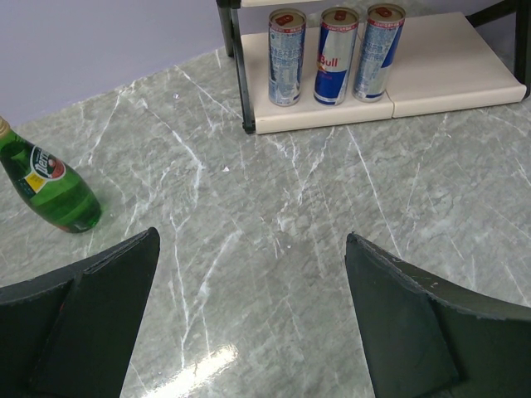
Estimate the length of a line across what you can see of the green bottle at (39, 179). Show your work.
True size ~ 6.0 cm
Endpoints: (23, 200), (57, 159)
Size in pixels = sqrt((57 - 23)**2 + (200 - 159)**2) = 53 px
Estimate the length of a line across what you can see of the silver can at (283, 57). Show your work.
True size ~ 5.0 cm
Endpoints: (269, 57), (303, 57)
Size in pixels = 303 - 269 = 34 px
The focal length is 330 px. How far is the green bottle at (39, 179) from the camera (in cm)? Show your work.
Distance from the camera = focal length * true size / size in pixels = 330 * 6.0 / 53 = 37.4 cm
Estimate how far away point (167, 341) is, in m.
0.376
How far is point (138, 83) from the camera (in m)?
0.619
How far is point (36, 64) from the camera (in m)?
0.526
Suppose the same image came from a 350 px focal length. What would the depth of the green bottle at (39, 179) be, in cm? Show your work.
Distance from the camera = focal length * true size / size in pixels = 350 * 6.0 / 53 = 39.6 cm
